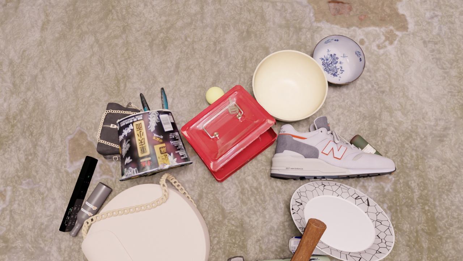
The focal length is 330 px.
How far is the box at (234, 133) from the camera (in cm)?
67.1
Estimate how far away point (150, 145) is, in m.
0.576
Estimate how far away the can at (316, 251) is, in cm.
62.3
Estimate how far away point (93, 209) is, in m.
0.642
